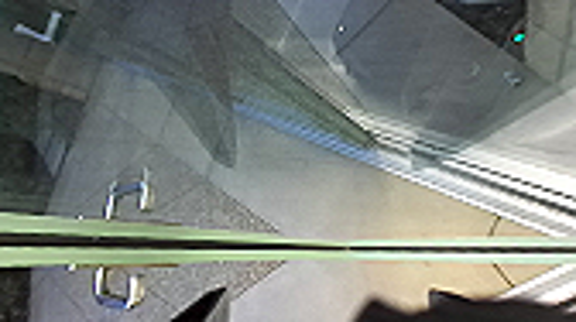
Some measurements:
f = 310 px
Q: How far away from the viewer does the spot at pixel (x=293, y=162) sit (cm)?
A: Around 136.9 cm.
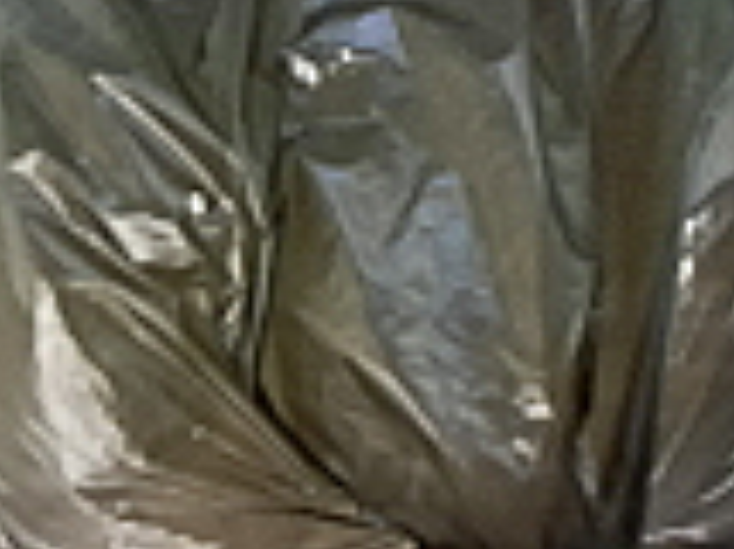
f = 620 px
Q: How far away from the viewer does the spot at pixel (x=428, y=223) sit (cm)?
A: Around 12.6 cm.
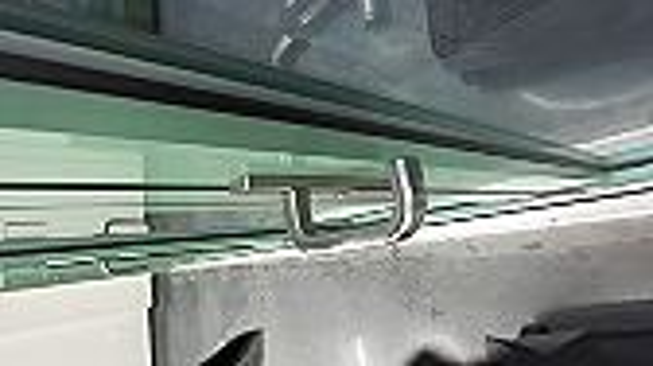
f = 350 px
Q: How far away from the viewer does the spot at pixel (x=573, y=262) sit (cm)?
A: Around 107.3 cm.
